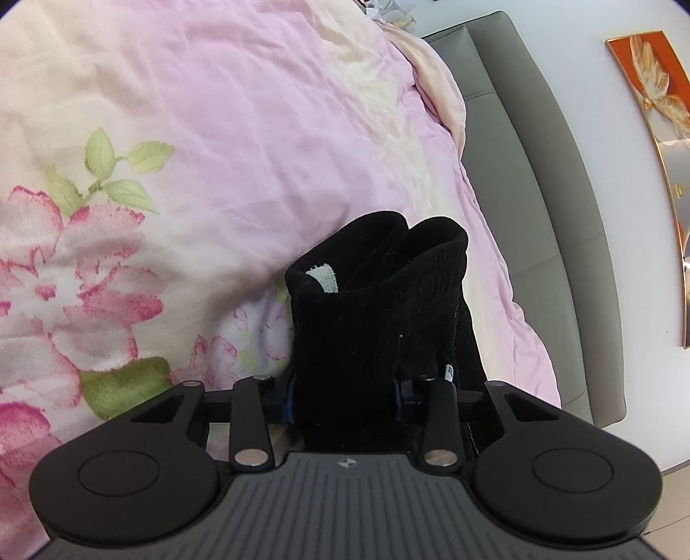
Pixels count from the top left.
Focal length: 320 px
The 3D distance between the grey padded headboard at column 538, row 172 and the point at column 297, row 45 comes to 102.4 cm.
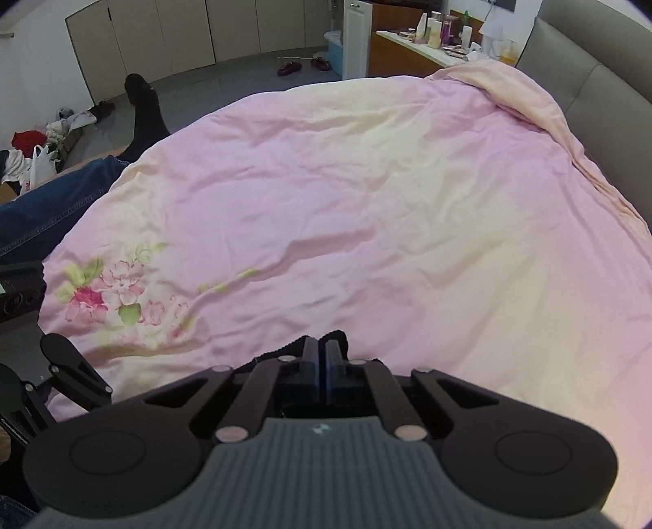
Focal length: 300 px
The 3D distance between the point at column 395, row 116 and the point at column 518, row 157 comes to 25.2 cm.
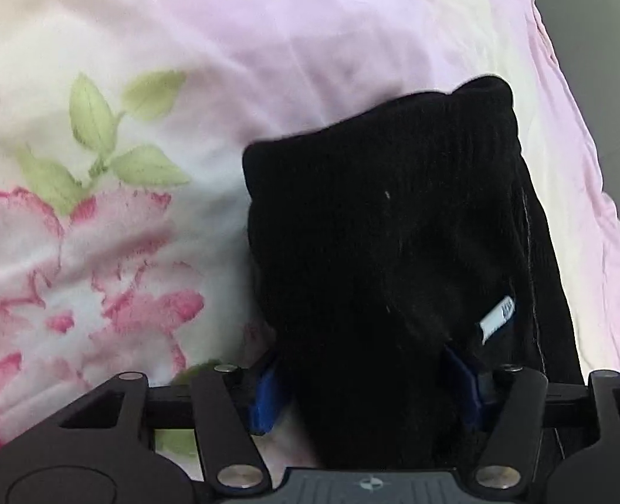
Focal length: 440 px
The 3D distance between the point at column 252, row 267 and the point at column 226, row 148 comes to 4.2 cm.
